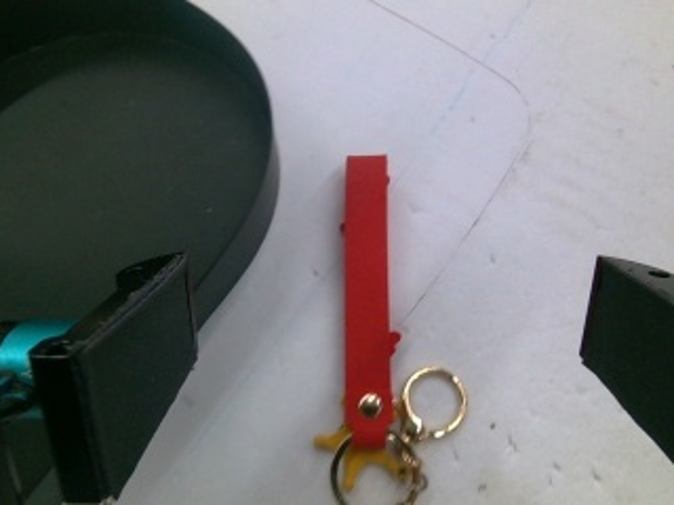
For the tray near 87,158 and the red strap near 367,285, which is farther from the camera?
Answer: the tray
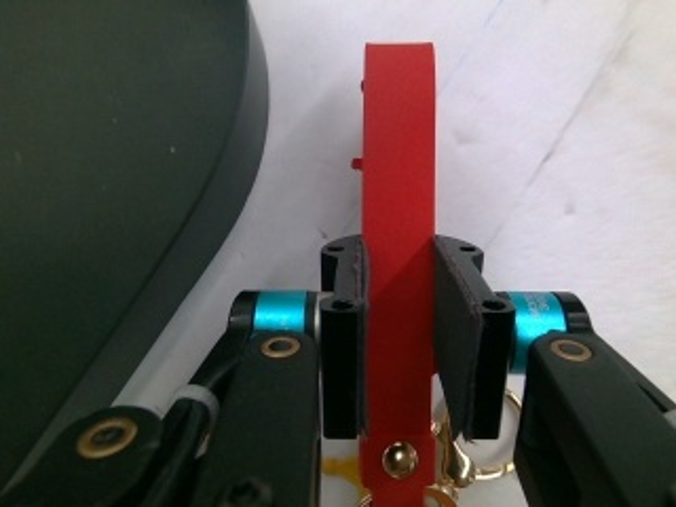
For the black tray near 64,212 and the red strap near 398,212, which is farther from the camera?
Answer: the black tray
